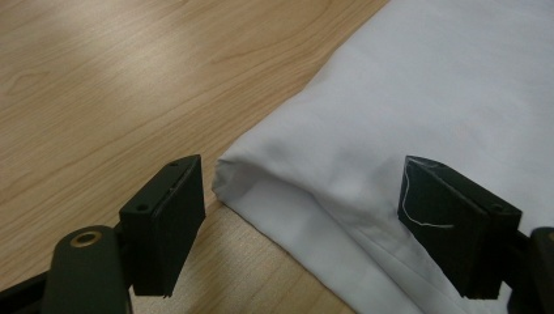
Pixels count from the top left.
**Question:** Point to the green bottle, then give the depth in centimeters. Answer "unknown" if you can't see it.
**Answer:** unknown

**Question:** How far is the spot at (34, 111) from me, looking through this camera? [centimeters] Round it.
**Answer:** 14 cm

